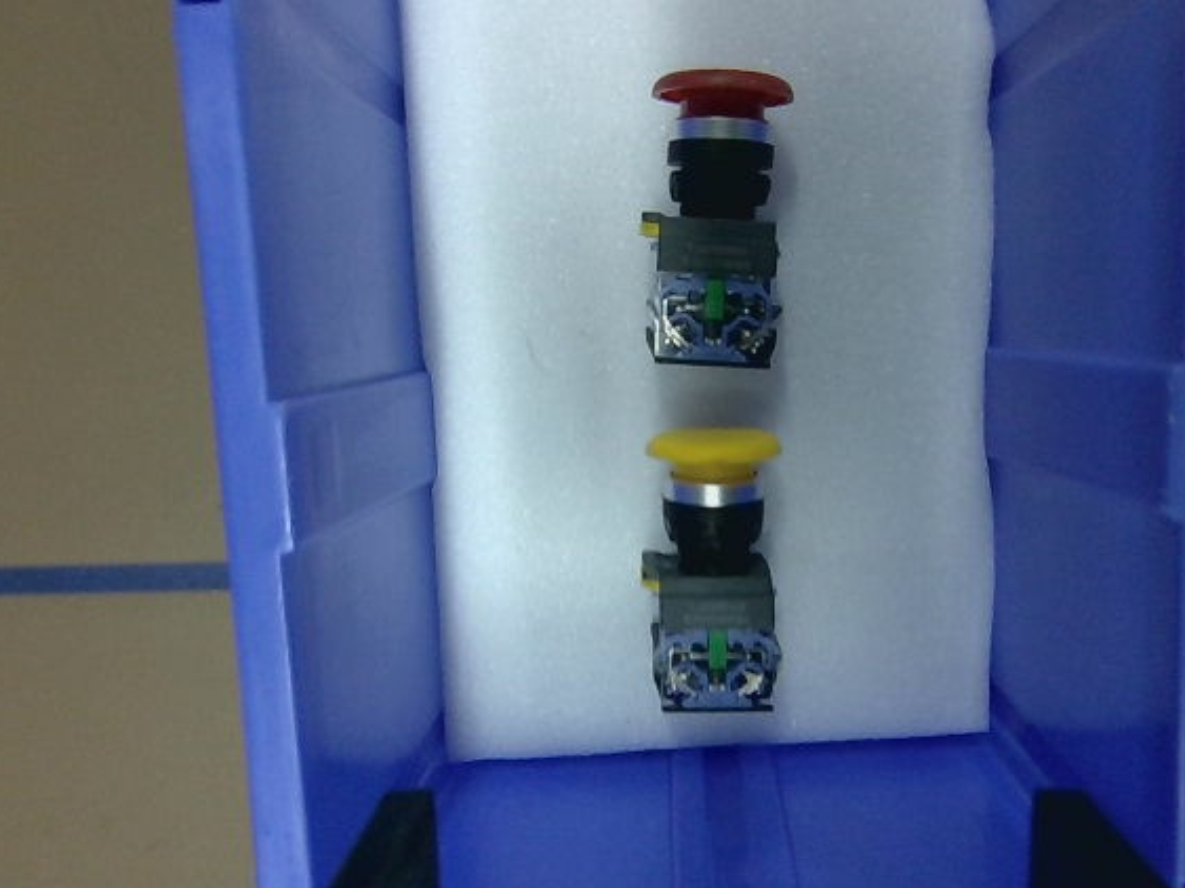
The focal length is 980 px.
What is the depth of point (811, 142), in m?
0.294
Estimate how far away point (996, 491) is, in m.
0.307
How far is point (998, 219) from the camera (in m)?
0.294
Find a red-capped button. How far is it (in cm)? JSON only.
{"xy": [706, 91], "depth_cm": 26.5}
